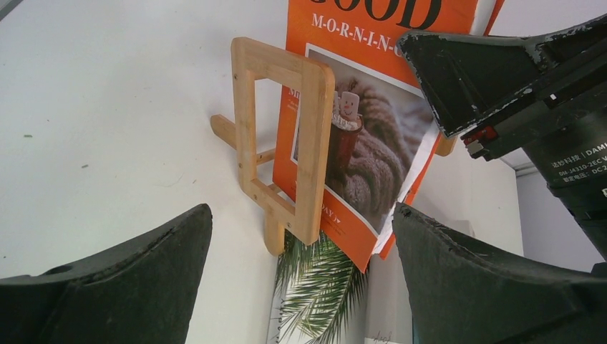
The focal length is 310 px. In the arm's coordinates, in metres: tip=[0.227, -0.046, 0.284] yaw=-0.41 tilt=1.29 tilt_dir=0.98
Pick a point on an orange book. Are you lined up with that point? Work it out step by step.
Orange book: pixel (344, 32)
Going straight down, the gripper lands at: (183, 257)
Error right in the picture ≈ 0.057 m
Error up in the picture ≈ 0.160 m
Picture right, in the arm's axes = (cos(yaw), sin(yaw)) = (cos(-0.41), sin(-0.41)) = (0.917, -0.399)
Picture up, in the arm's axes = (-sin(yaw), cos(yaw)) = (0.399, 0.917)
Move = error right × picture right + error up × picture up = 0.057 × (0.917, -0.399) + 0.160 × (0.399, 0.917) = (0.116, 0.124) m
New position = tip + move = (0.227, -0.046) + (0.116, 0.124) = (0.343, 0.078) m
Distance to move = √(0.116² + 0.124²) = 0.170 m
Lined up (within 0.02 m)? 0.170 ≥ 0.02, so no
